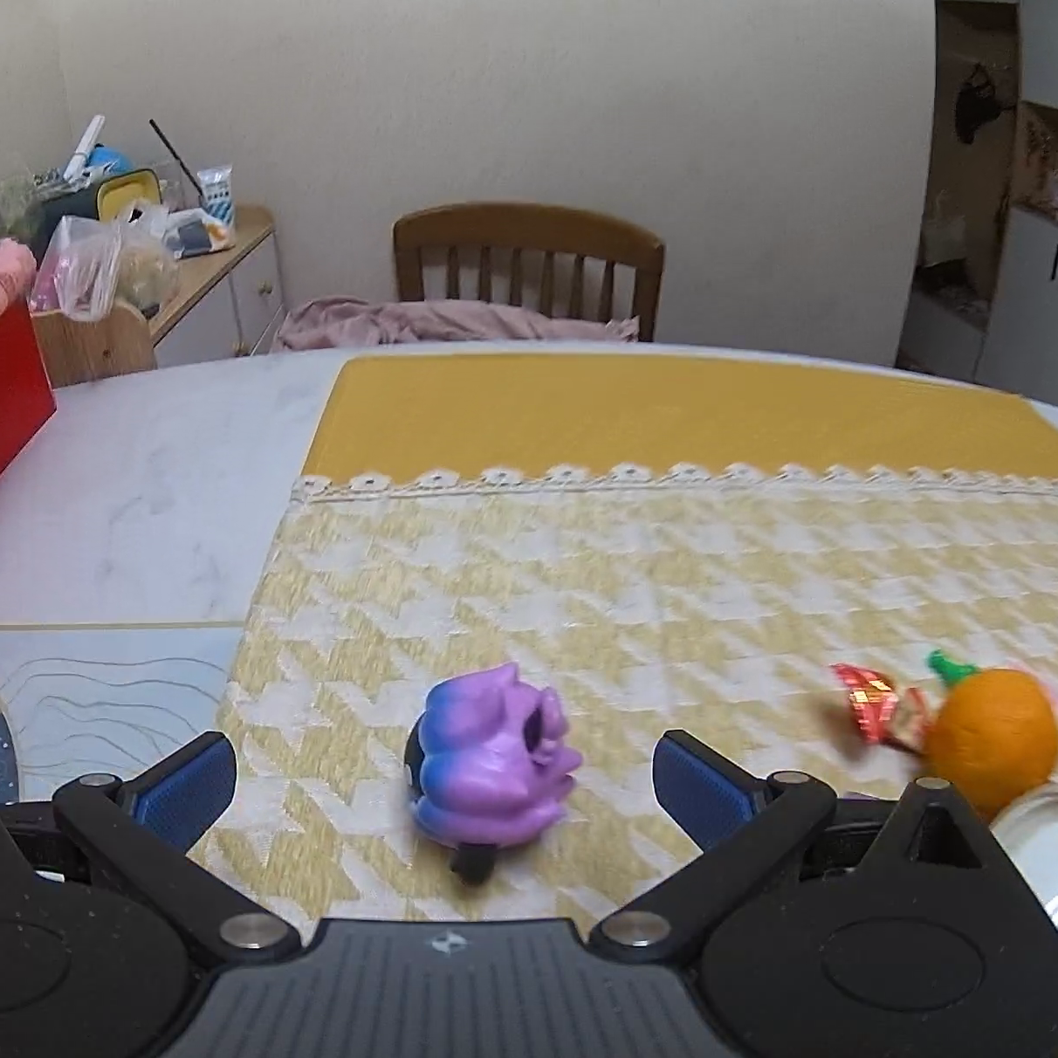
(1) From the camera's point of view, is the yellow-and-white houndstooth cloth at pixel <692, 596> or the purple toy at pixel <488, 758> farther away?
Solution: the yellow-and-white houndstooth cloth
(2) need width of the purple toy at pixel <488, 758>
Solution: 5 centimeters
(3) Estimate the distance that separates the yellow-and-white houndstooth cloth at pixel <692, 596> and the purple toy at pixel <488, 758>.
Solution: 15 centimeters
